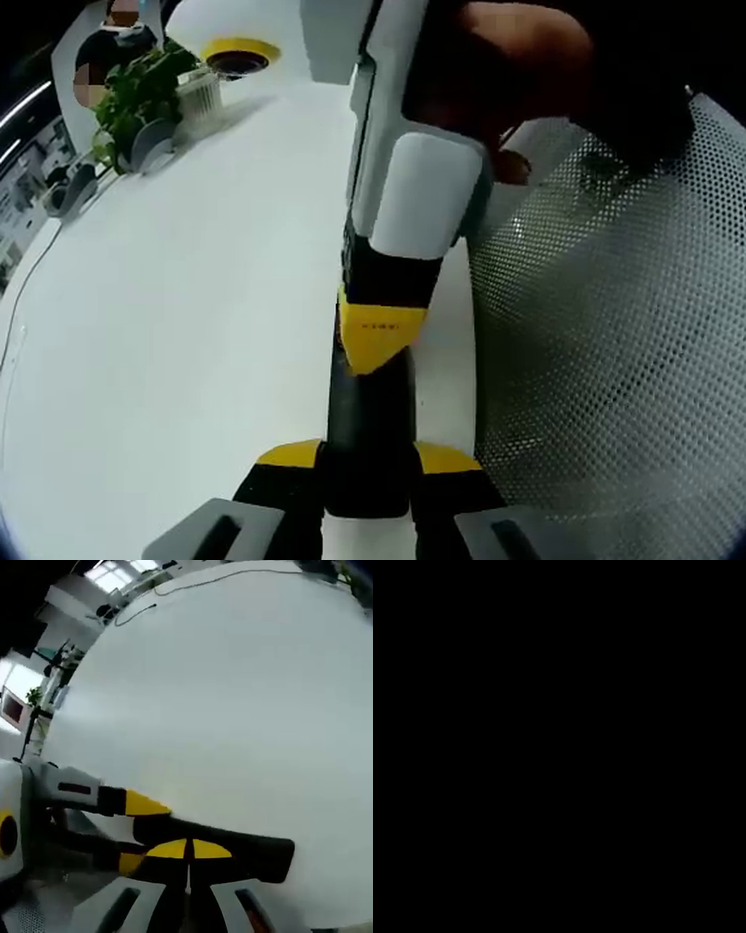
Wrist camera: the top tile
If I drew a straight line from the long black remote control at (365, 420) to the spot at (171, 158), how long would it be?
509 mm
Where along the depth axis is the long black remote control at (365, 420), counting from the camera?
114 mm
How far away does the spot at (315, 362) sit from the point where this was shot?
142 mm
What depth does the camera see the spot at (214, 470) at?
100 mm
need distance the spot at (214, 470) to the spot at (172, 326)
103 mm
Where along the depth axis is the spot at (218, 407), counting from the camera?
123 mm
